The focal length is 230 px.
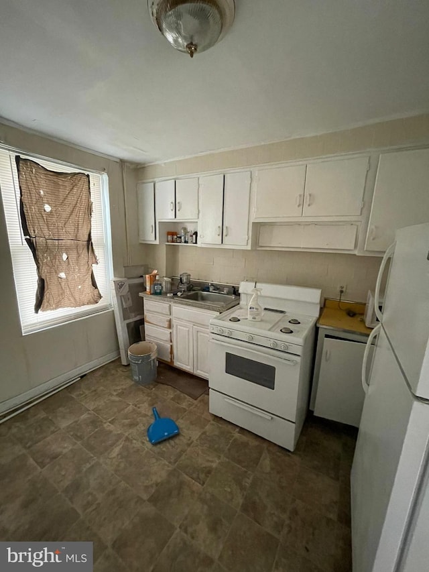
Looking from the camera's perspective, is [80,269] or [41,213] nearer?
[41,213]

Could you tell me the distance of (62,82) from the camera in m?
1.43

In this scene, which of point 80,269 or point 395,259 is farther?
point 80,269

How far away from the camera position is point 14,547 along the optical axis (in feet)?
4.04

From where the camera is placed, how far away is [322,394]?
2.01 m

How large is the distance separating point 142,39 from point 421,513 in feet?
7.03

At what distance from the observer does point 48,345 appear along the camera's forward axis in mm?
2438

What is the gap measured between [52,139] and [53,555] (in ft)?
10.5

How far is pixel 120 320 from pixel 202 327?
118 centimetres

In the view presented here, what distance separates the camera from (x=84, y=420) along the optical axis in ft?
6.90

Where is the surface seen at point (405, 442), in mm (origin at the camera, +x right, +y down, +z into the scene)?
(588, 480, 699)

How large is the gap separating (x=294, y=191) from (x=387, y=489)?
2.11m

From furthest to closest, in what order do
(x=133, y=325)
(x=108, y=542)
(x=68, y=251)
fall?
(x=133, y=325) → (x=68, y=251) → (x=108, y=542)

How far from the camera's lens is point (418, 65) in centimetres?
119

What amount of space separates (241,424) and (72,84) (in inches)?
111

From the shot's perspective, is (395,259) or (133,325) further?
(133,325)

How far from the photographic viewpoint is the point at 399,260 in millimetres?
1110

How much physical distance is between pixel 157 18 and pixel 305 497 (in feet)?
8.85

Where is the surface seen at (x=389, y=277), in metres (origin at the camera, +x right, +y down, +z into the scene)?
(0.99, -0.05, 1.29)

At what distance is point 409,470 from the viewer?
700 millimetres

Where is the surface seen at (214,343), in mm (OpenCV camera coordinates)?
(-3, 520, 2053)

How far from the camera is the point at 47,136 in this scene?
7.39ft

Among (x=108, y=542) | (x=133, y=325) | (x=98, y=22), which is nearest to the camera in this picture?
(x=98, y=22)
